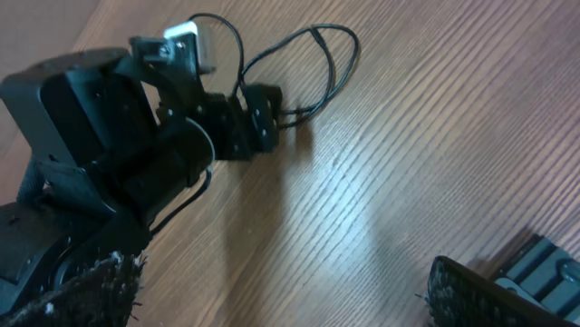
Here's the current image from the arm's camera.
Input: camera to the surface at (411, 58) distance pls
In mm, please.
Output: 348 millimetres.
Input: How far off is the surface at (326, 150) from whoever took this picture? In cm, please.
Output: 37 centimetres.
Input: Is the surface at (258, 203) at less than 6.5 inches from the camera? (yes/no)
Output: No.
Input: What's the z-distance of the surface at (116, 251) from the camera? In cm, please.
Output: 18 centimetres.
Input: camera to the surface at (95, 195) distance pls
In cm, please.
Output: 18 centimetres.
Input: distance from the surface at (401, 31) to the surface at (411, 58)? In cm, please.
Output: 4 centimetres.
